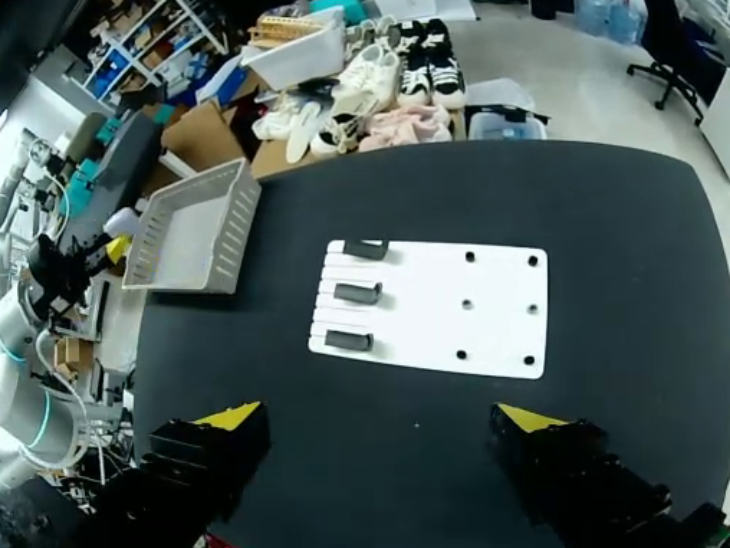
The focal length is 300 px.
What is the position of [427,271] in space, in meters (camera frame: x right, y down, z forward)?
(0.079, -0.004, 0.377)

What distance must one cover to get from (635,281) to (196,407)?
2.350ft

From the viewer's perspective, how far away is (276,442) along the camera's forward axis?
1.233 ft

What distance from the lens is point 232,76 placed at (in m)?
1.67

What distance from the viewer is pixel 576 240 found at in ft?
1.07

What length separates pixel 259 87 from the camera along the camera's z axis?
1.64m

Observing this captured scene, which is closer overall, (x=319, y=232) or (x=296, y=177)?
(x=319, y=232)

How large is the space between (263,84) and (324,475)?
205.3 cm

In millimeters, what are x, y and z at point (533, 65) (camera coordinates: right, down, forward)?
(1065, -1397, 1407)

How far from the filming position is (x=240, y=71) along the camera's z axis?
1710 millimetres

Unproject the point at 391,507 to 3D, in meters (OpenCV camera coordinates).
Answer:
(0.030, 0.291, 0.297)

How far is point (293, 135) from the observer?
91.0 cm

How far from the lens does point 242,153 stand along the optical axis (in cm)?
141.7

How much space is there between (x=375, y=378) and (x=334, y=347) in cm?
7.0

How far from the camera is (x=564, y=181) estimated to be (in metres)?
0.36

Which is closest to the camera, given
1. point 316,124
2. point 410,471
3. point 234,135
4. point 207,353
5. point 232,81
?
point 410,471

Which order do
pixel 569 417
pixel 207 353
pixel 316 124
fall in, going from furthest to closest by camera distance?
1. pixel 316 124
2. pixel 207 353
3. pixel 569 417

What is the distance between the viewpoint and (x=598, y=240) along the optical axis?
31.5 centimetres

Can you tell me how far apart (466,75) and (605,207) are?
1.70 metres

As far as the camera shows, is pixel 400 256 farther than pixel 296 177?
No

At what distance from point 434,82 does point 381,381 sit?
82.6 cm

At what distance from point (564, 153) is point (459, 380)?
377 mm

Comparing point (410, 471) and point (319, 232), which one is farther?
point (319, 232)
